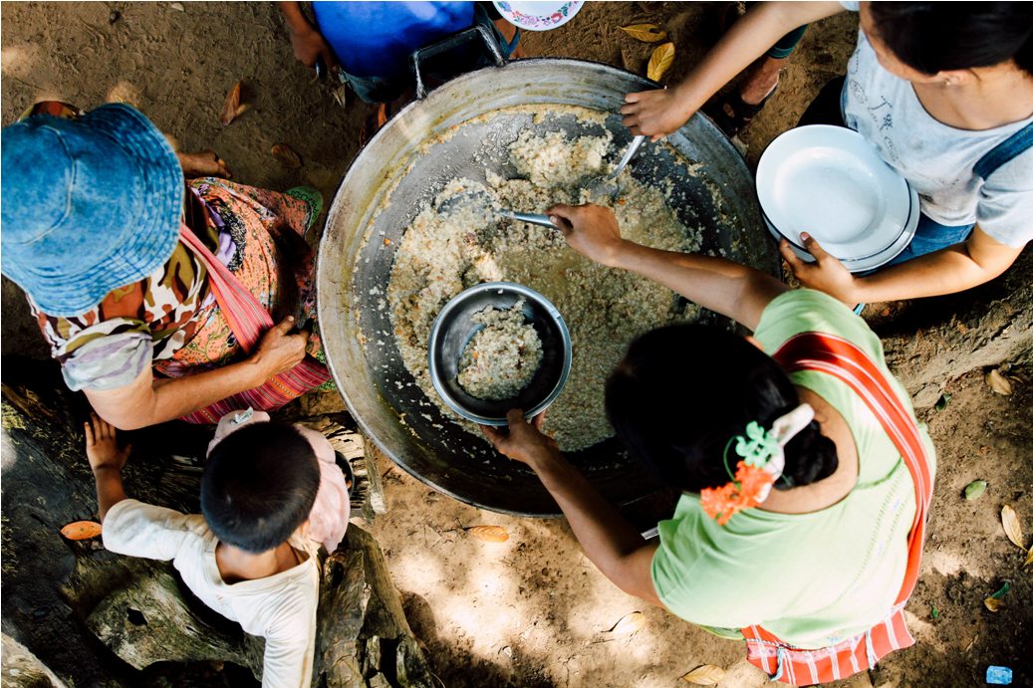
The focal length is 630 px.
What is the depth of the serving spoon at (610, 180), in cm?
211.8
